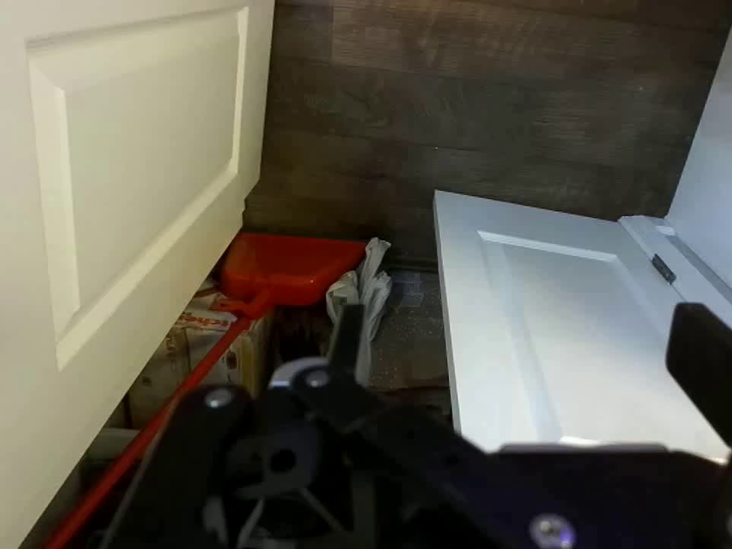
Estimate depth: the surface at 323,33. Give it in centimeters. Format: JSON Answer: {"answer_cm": 113.5}
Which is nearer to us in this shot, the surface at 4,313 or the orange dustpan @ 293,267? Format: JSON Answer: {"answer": "surface at 4,313"}
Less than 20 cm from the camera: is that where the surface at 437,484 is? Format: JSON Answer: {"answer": true}
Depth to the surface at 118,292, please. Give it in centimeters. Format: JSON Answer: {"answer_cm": 63.2}
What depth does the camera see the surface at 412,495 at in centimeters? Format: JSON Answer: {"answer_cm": 8.3}
